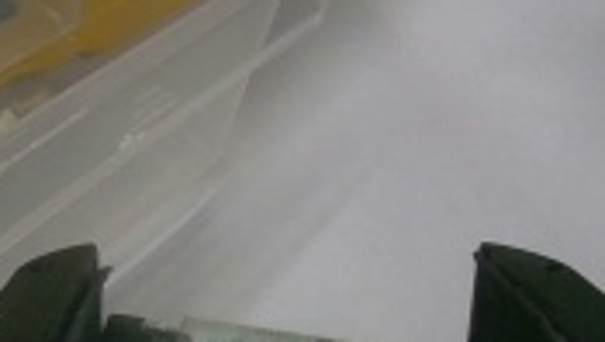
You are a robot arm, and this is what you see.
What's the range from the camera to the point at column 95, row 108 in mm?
129
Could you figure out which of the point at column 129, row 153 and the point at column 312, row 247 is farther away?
point at column 312, row 247
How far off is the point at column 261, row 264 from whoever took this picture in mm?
243
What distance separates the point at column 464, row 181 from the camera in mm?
290
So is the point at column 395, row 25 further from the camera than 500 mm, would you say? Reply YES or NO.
NO
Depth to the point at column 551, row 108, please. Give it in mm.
328
